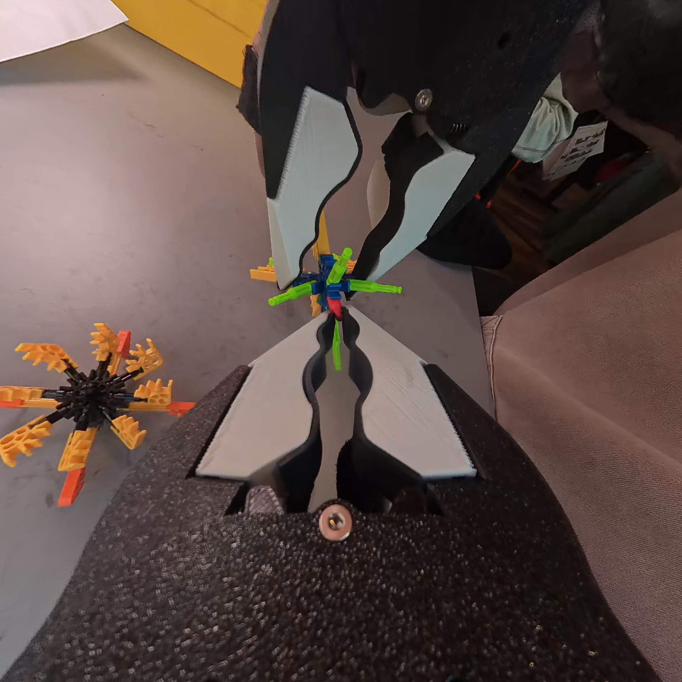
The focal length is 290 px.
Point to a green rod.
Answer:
[336,347]

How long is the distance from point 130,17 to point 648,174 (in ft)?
6.619

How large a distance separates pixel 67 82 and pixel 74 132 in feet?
0.206

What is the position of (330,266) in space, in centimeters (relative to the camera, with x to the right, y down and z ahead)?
(-0.6, -4.1, 15.9)

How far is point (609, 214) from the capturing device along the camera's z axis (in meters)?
1.428

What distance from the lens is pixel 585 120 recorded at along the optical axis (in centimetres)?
215.1

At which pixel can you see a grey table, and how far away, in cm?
[129,184], 21.1 cm

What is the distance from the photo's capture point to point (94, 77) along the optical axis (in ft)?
0.817

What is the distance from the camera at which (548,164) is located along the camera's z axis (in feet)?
8.422

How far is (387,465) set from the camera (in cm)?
6.8

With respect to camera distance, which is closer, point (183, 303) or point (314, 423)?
point (314, 423)

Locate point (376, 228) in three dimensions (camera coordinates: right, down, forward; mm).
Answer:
(19, -60, 152)

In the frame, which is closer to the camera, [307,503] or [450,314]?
[307,503]

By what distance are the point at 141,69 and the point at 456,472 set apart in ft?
1.399

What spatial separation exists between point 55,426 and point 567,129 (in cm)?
114.4

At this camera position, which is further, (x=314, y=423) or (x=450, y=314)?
(x=450, y=314)

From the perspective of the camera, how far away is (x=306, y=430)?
2.91 inches

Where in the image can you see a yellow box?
[206,40]

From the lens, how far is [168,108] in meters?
0.268

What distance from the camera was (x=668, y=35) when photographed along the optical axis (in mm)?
159
